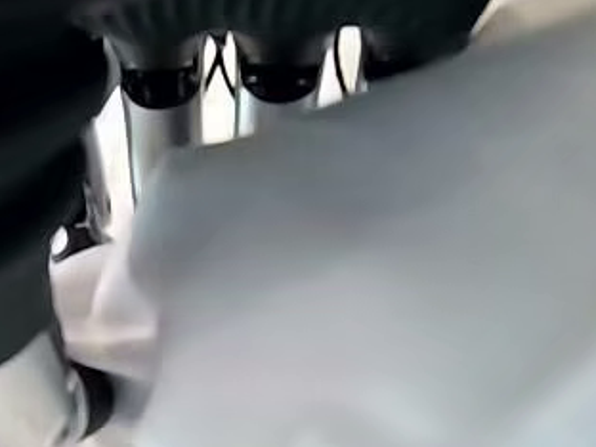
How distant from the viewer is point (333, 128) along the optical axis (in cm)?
10.0

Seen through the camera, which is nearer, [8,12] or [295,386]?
[8,12]

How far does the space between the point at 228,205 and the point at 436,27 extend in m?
0.038

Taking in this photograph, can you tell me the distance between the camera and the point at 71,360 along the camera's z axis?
0.096m

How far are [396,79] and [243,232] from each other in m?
0.033

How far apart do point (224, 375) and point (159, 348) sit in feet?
0.041

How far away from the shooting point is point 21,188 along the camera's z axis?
0.060 metres

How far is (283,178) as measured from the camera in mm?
100

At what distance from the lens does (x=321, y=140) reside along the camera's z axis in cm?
10.0

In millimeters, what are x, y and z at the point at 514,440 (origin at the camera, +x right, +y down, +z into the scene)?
(37, 38, 109)

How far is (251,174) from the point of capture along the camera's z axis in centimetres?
9.9

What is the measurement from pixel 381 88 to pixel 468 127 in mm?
19

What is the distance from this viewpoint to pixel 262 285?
10.3 cm

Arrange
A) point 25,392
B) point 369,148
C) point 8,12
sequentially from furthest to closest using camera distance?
point 369,148 → point 25,392 → point 8,12

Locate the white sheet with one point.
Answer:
[434, 272]

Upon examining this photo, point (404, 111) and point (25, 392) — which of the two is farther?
point (404, 111)

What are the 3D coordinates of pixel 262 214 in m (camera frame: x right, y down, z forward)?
(-0.006, -0.001, 0.100)

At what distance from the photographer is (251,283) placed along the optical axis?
10.2 cm
